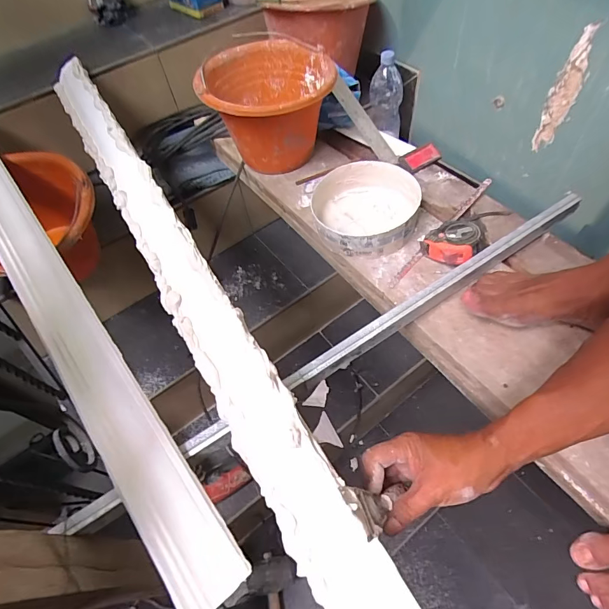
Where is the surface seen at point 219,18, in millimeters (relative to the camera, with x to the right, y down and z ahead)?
(-225, -759, 1033)

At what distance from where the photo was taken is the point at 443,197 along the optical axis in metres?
0.73

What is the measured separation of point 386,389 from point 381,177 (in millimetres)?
562

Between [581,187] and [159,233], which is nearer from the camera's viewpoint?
[159,233]

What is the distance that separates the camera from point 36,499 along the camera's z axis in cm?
156.3

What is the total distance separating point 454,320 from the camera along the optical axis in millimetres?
565

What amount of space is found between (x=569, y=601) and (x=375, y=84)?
60.05 inches

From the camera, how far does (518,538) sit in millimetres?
1185

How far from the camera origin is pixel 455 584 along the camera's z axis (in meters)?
1.13

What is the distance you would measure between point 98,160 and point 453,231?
62.1 centimetres

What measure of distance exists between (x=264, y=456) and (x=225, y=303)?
0.599 feet

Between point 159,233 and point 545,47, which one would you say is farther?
point 545,47

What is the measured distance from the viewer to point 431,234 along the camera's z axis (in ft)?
2.00

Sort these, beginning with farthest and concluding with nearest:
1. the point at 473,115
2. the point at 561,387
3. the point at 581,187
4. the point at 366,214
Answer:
the point at 473,115
the point at 581,187
the point at 366,214
the point at 561,387

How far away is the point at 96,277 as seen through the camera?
897mm

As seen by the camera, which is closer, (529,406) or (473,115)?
(529,406)

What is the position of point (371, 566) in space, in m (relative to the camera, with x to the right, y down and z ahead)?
(0.057, 0.220, 0.326)

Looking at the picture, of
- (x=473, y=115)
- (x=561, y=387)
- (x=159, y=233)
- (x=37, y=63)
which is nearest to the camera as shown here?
(x=561, y=387)

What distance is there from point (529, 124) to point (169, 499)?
0.98 meters

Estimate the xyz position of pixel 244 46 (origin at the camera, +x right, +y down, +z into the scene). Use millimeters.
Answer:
(-125, -536, 809)

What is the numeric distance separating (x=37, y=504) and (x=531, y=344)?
1.86 m

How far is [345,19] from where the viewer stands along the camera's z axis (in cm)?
88.9

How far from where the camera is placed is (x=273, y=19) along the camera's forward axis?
0.91m
